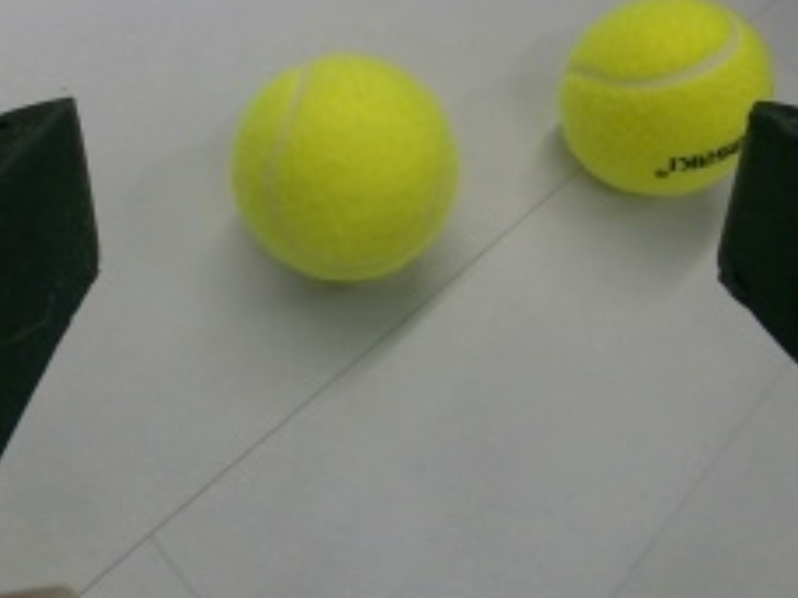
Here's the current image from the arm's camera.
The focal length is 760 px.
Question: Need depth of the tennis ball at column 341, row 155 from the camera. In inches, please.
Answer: 7.7 in

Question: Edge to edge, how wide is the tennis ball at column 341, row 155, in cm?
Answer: 6.2 cm

